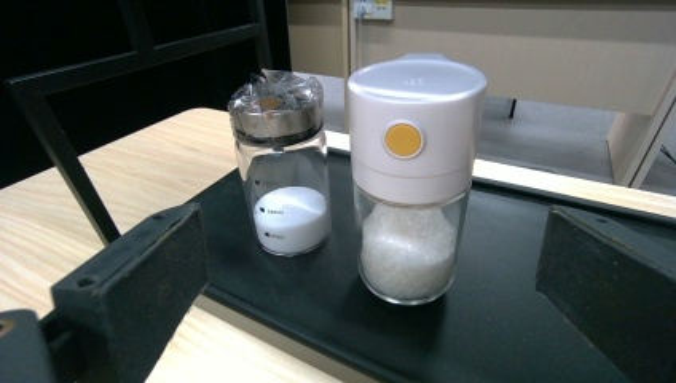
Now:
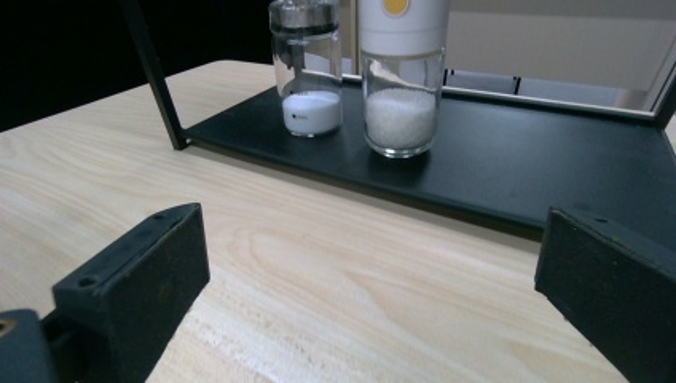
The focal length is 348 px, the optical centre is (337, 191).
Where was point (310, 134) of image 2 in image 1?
[288, 255]
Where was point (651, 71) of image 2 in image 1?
[655, 96]
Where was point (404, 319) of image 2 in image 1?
out of view
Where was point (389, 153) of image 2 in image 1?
[392, 301]
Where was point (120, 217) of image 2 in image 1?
out of view
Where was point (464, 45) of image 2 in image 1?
hidden
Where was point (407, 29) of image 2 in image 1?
[419, 174]
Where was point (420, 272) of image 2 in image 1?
out of view
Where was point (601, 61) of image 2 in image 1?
[604, 85]
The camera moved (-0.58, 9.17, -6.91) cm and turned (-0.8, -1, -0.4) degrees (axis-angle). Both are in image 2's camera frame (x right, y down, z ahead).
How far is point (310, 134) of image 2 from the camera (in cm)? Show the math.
In image 1: (288, 255)
Lens distortion: small
With the camera's turn undone = (288, 255) rotated by (0.8, 1, 0.4) degrees = (294, 250)
Disparity in y = 250 - 134 = 116 px
Pixels from centre = 250 - 191 = 59 px
Depth = (focal length * move down - pixels from centre * move ahead) / disparity = (348 * 9.17 - 59 * (-6.91)) / 116 = (3191.16 - (-407.69)) / 116 = 3598.85 / 116 = 31.0 cm
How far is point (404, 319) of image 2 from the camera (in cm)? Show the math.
In image 1: out of view, so can't triangulate
Estimated depth ≈ 17.0 cm
